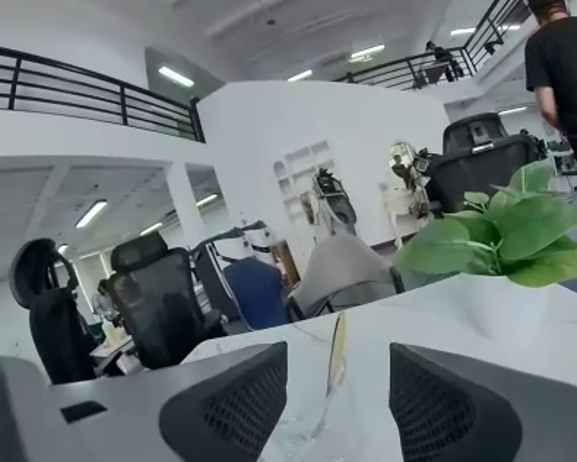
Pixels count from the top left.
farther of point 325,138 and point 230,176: point 230,176
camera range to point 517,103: 10.8 ft
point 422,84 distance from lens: 12.5 ft
